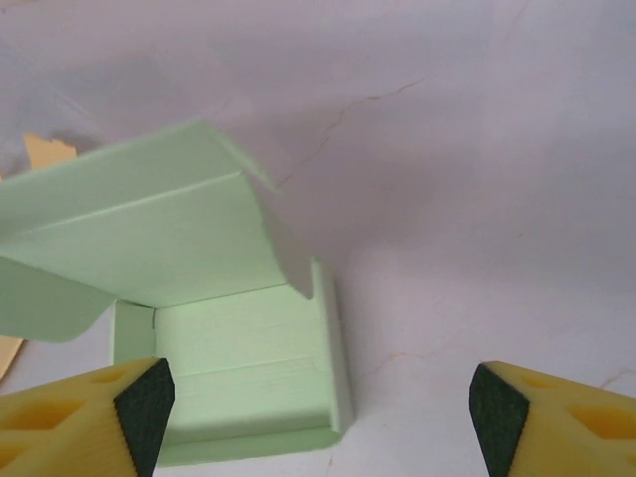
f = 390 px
how far the green paper box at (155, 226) from gripper fingers
129 mm
